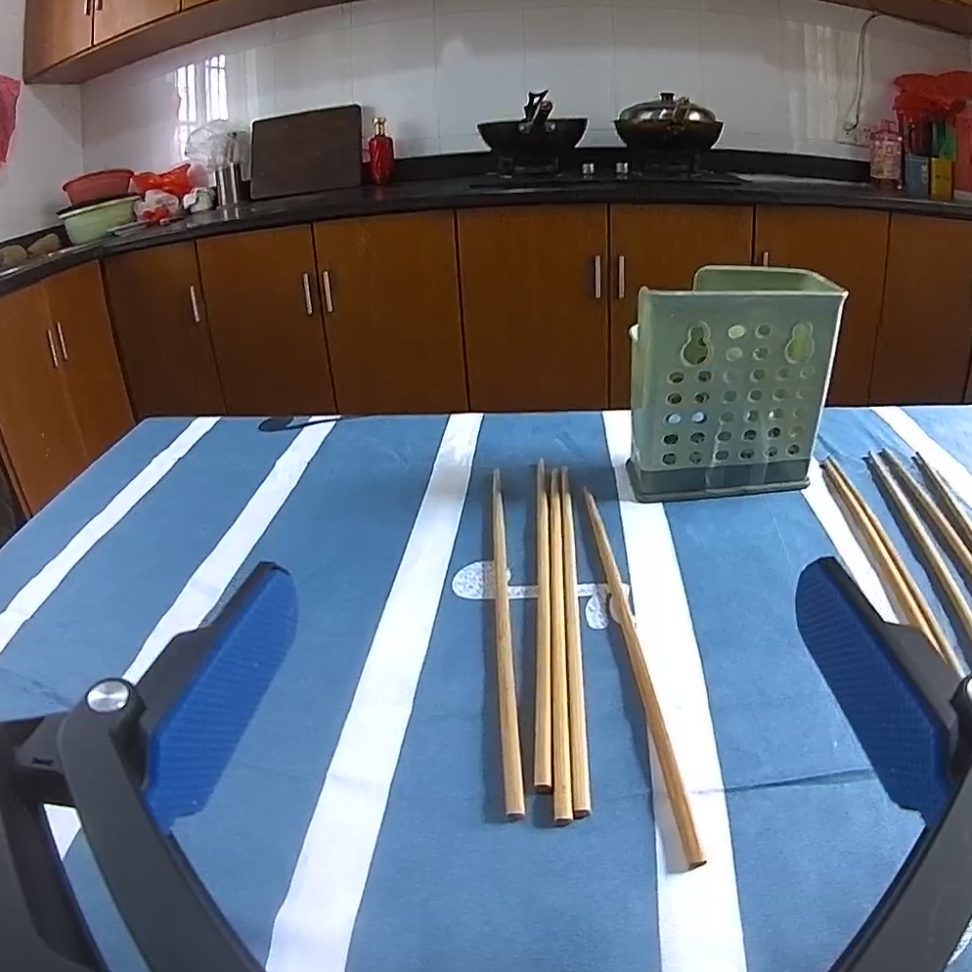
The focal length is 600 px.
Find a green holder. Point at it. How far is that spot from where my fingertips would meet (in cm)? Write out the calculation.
Where the fingertips would meet: at (550, 558), depth ≈ 13.1 cm
Green holder: at (734, 375), depth ≈ 35.5 cm
Forward = object depth − fingertip depth = 35.5 − 13.1 = 22.4 cm
Right of the fingertips ≈ 11.2 cm
Down from the fingertips ≈ -5.1 cm
Total distance = √(forward² + right² + down²) = √(22.4² + 11.2² + (-5.1)²) = 25.6 cm
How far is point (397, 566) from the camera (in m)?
0.33
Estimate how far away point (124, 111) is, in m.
1.73
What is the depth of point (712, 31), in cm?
168.3
